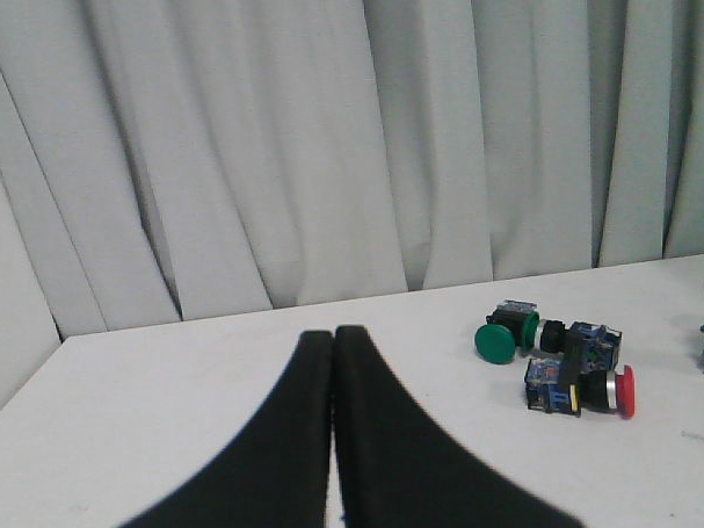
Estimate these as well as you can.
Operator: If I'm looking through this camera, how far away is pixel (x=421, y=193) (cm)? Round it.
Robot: 65 centimetres
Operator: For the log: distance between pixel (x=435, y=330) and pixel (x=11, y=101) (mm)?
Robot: 508 millimetres
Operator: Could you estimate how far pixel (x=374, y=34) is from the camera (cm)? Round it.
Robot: 58 centimetres
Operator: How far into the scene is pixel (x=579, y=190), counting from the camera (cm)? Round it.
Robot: 65 centimetres
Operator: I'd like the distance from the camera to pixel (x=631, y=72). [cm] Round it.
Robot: 59 centimetres
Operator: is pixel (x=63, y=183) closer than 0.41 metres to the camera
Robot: no
